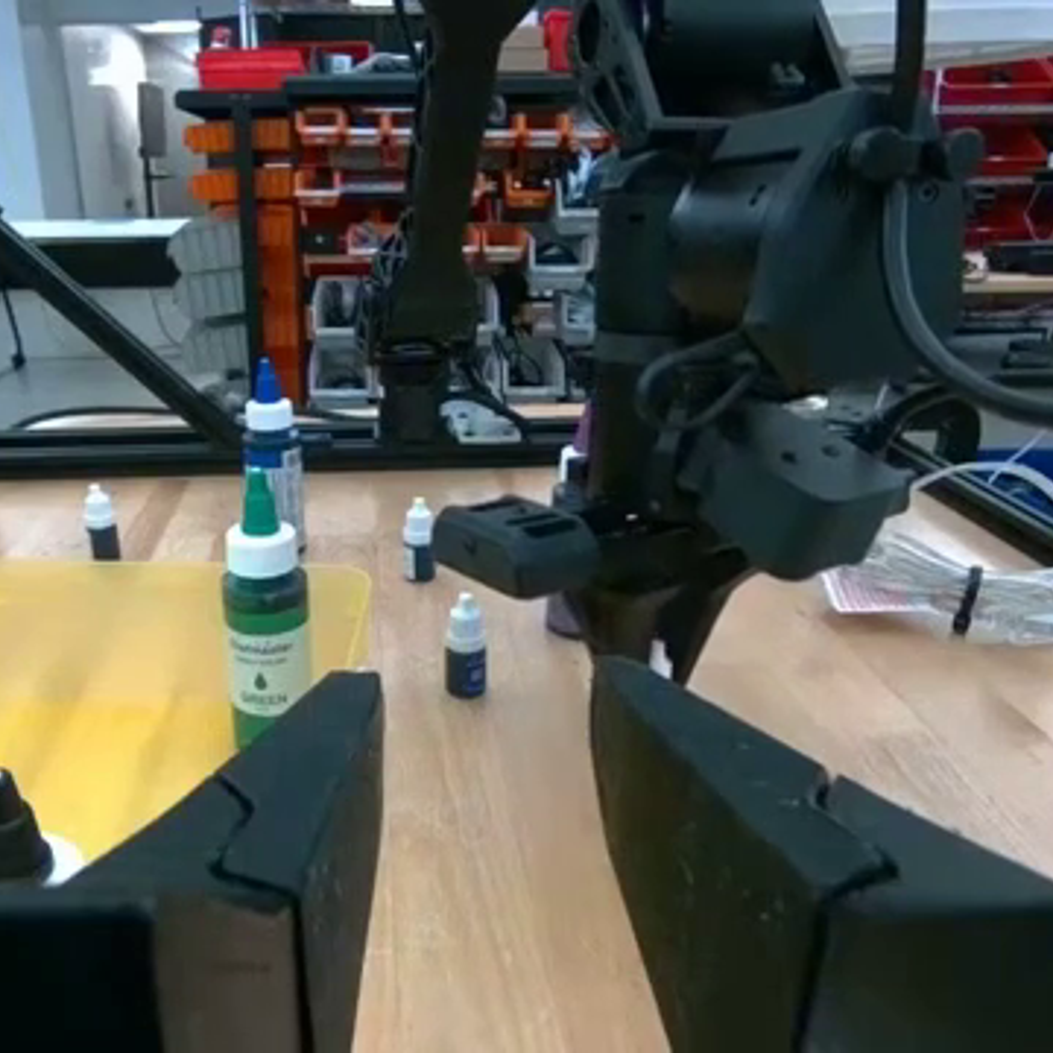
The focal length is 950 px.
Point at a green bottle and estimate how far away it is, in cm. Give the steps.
Location: (264, 583)
Endpoints: (223, 608), (308, 608)
Span in pixels = 308 - 223 = 85 px
Real span ≈ 3.3 cm
Distance from the camera = focal length · real span / span in pixels = 950 · 3.3 / 85 = 36.9 cm
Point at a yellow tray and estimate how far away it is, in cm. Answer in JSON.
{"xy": [45, 674], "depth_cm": 43.5}
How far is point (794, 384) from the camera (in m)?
0.258
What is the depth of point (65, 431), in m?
0.785
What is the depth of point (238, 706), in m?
0.383
